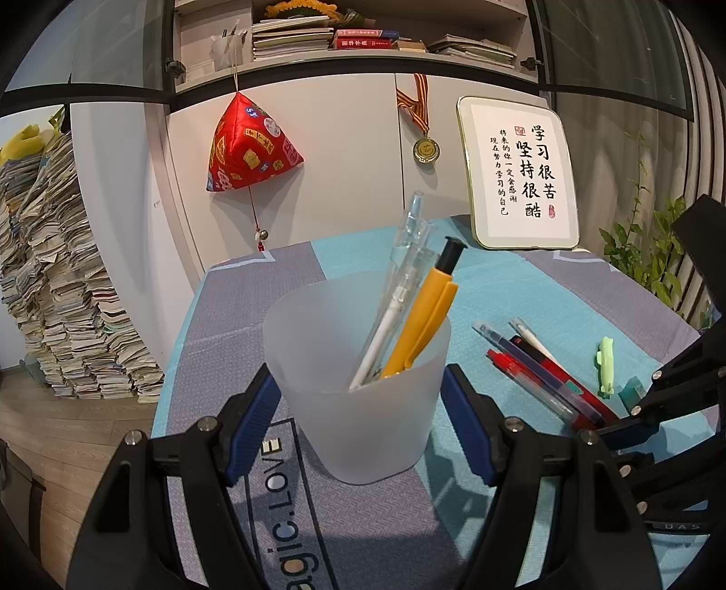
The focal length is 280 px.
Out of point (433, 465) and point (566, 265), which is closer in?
point (433, 465)
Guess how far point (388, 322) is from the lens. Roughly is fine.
115 millimetres
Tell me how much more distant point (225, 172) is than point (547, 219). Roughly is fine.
72 millimetres
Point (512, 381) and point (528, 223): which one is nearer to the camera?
point (512, 381)
